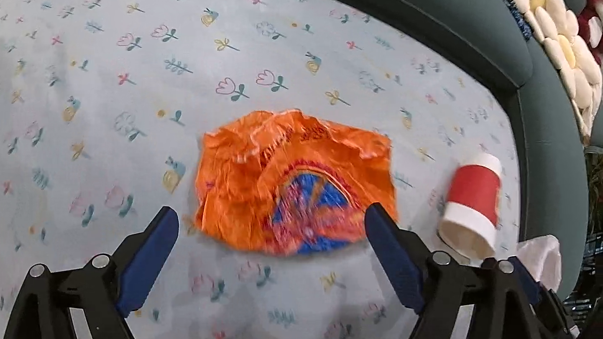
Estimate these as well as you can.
To correct an aim that landed on the red-and-white paper cup when the orange wrapper was the target, which way in the image should it move, right or left?
left
In standard pixel coordinates, does the orange wrapper have a smaller x-coordinate than the red-and-white paper cup?
yes
